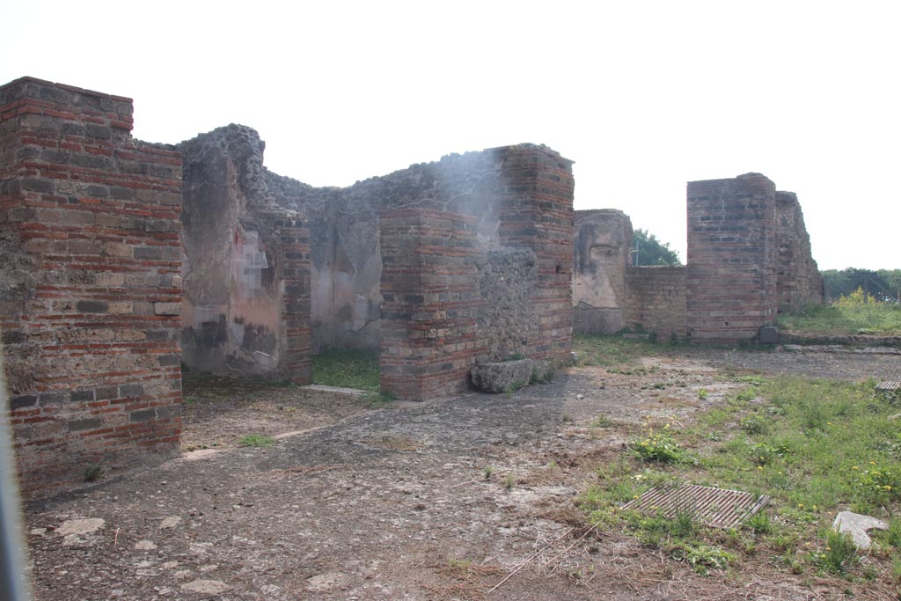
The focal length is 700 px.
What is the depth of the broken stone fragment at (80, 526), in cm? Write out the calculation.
Edge pixels: (56, 528), (103, 526)
Physical size ≈ 27.2 cm
Size in pixels = √((103 - 56)² + (528 - 526)²) = 47 px
Distance from the camera = focal length × physical size / size in pixels = 700 × 27.2 / 47 = 405.1 cm
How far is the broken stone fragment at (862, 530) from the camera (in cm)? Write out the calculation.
Edge pixels: (835, 516), (872, 546)
Physical size ≈ 26.3 cm
Size in pixels = √((872 - 835)² + (546 - 516)²) = 48 px
Distance from the camera = focal length × physical size / size in pixels = 700 × 26.3 / 48 = 383.5 cm
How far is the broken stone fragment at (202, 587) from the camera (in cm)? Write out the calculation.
Edge pixels: (182, 584), (227, 589)
Physical size ≈ 21.5 cm
Size in pixels = √((227 - 182)² + (589 - 584)²) = 45 px
Distance from the camera = focal length × physical size / size in pixels = 700 × 21.5 / 45 = 334.4 cm
